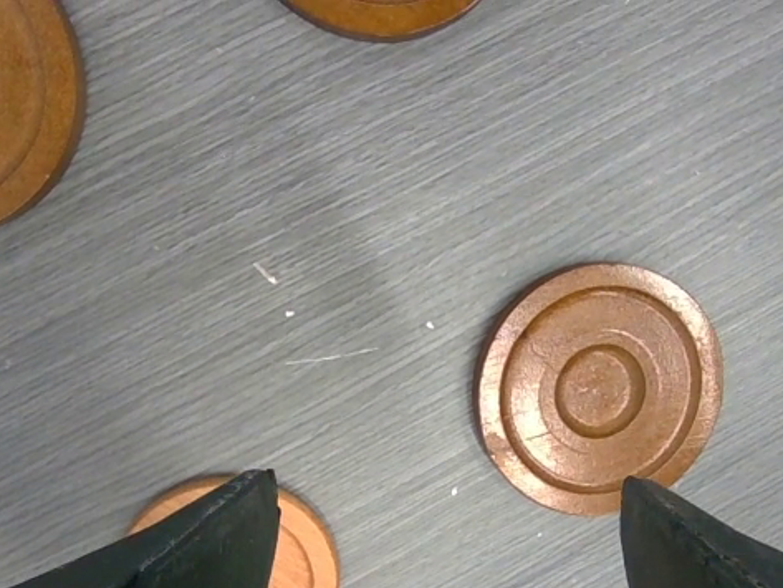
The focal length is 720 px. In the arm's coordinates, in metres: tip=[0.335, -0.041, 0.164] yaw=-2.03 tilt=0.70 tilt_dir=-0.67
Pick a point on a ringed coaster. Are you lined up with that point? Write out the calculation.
Ringed coaster: at (601, 358)
Going straight down, the gripper lands at: (387, 375)
Gap right in the image ≈ 0.091 m
Gap up in the image ≈ 0.006 m
Image right, in the arm's axes = (cos(yaw), sin(yaw)) = (cos(-2.03), sin(-2.03)) = (-0.443, -0.896)
Image up, in the arm's axes = (-sin(yaw), cos(yaw)) = (0.896, -0.443)
Move = gap right · image right + gap up · image up = 0.091 · (-0.443, -0.896) + 0.006 · (0.896, -0.443) = (-0.035, -0.084) m
New position = tip + move = (0.335, -0.041) + (-0.035, -0.084) = (0.300, -0.125) m
Distance to move = √((-0.035)² + (-0.084)²) = 0.091 m
Lined up (within 0.02 m)? 0.091 ≥ 0.02, so no
